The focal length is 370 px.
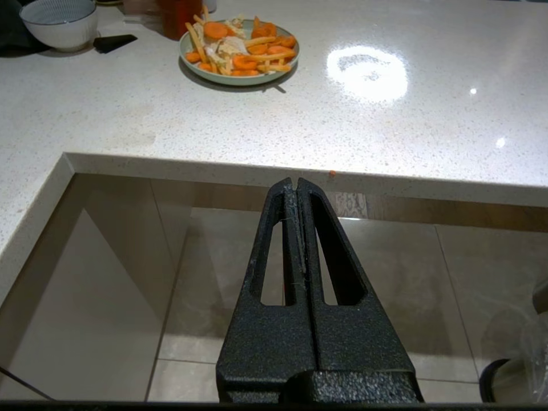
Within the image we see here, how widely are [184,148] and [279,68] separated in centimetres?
21.5

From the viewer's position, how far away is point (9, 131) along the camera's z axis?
47.7 cm

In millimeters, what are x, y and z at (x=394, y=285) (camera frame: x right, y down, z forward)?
(429, 285, 1349)

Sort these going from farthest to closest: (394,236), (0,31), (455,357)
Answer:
(394,236)
(455,357)
(0,31)

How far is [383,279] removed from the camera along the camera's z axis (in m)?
1.359

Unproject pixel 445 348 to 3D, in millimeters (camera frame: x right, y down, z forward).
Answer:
(547, 458, 1206)

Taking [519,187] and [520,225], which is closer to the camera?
[519,187]

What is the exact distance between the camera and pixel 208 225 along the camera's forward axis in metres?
1.471

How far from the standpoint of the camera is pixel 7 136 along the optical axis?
1.542 ft

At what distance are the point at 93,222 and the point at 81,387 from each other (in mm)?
275

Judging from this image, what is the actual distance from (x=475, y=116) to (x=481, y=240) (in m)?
1.104

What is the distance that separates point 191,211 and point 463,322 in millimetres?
1014

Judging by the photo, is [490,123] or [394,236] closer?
[490,123]

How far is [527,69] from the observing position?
67.5 centimetres

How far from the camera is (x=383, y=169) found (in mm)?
471

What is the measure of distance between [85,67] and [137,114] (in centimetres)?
16.1

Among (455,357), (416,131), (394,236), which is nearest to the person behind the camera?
(416,131)

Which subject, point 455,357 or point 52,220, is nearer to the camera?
point 52,220

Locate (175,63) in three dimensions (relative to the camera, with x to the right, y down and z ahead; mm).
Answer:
(-162, -233, 612)

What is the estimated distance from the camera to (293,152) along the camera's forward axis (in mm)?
481

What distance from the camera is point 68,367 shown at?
55.0 cm

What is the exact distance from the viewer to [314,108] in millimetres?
558

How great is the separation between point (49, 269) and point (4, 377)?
130 millimetres
